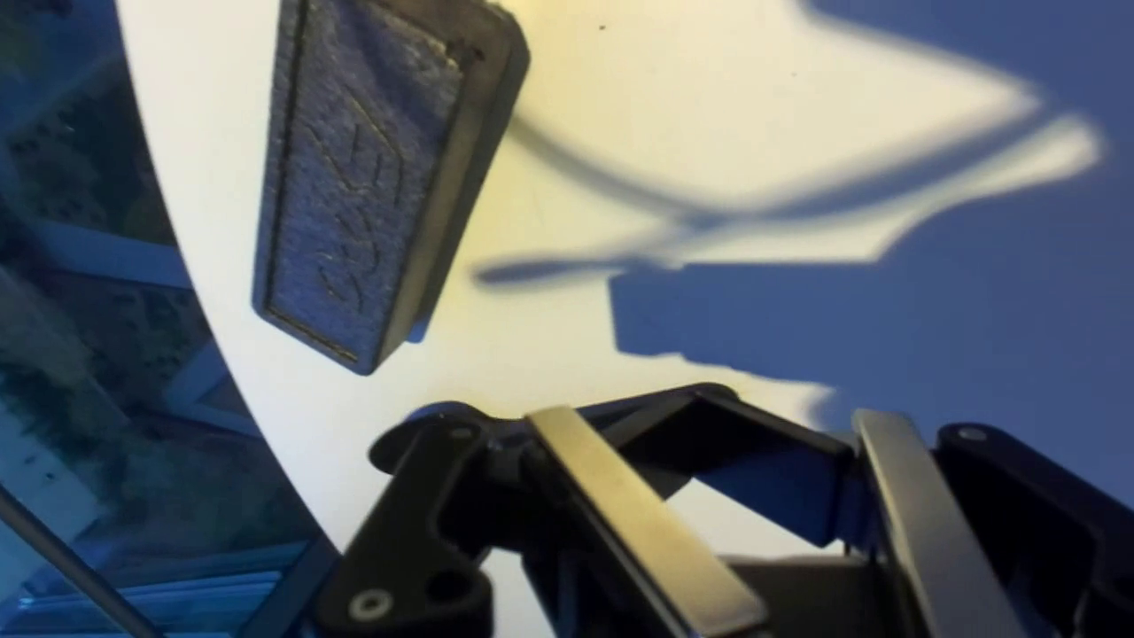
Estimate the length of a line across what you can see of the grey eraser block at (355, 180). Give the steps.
Physical size ≈ 5.9 cm
Opposite edges: (265, 172), (478, 193)
Size in pixels = sqrt((478 - 265)^2 + (193 - 172)^2) = 214 px
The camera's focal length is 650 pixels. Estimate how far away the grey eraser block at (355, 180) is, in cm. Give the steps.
Distance = focal length * physical size / size in pixels = 650 * 5.9 / 214 = 17.9 cm
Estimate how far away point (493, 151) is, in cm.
18.6
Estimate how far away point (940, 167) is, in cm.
15.0
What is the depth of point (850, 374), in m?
0.19
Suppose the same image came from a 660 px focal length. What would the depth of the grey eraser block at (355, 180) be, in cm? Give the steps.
Distance = focal length * physical size / size in pixels = 660 * 5.9 / 214 = 18.2 cm
